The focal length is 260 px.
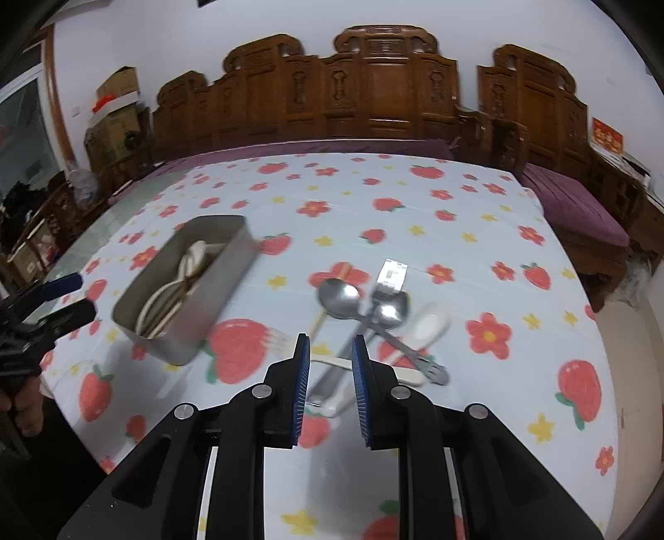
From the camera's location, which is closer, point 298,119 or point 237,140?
point 298,119

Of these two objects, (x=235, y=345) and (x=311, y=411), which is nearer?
(x=311, y=411)

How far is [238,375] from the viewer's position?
22.5 centimetres

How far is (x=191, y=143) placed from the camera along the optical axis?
1.404 meters

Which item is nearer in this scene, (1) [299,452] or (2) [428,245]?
(1) [299,452]

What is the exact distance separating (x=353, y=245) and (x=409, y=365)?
183 mm

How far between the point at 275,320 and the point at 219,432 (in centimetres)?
21.2

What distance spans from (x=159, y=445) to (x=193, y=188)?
2.376 ft

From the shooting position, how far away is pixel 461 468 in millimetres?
49

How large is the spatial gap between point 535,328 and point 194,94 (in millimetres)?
1992

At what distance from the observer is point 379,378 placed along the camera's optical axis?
0.087m

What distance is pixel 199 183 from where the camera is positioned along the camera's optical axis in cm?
62.6

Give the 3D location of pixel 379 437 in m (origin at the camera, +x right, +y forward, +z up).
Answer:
(0.014, 0.062, -0.045)

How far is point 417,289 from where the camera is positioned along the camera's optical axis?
280 mm

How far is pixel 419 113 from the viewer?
986 mm

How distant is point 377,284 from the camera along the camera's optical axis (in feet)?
0.946

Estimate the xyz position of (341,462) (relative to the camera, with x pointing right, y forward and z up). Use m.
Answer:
(0.008, 0.163, -0.142)

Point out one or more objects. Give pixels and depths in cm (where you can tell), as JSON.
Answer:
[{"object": "box", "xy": [224, 283], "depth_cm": 28.5}, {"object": "fork", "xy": [388, 291]}, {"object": "white spoon", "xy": [430, 322], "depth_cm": 23.5}]
